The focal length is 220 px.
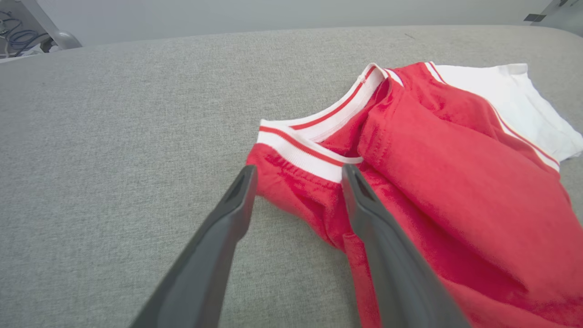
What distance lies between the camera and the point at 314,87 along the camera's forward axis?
227mm

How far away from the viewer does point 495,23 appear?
1.830 feet

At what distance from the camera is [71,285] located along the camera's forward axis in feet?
0.434

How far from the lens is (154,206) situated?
6.25 inches

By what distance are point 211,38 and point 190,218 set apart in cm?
23.5

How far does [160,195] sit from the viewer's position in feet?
0.533

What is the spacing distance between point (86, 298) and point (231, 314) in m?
0.091

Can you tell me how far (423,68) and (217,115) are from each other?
220mm

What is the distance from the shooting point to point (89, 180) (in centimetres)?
16.6

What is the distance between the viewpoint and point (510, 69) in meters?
0.253

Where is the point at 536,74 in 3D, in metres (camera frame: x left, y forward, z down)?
(-0.324, 0.275, -0.109)

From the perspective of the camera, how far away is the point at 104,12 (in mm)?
430

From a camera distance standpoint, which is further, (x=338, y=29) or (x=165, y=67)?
(x=338, y=29)

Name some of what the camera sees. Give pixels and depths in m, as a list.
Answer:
- striped collar (309,153): 0.136 m

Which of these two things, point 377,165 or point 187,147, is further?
point 187,147

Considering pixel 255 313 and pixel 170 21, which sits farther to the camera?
pixel 170 21

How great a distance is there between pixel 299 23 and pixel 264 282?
1.742 feet

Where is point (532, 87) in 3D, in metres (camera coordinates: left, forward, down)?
(-0.282, 0.244, -0.081)
